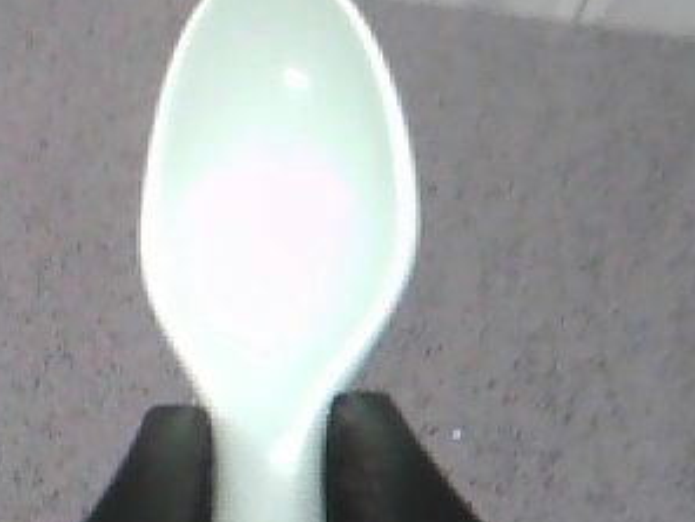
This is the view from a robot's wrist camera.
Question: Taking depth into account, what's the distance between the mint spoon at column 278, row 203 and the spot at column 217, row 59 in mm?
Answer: 20 mm

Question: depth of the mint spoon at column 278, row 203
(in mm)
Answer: 151 mm

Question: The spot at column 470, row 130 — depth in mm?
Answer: 584 mm

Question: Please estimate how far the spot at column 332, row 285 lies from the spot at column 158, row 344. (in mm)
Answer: 315 mm

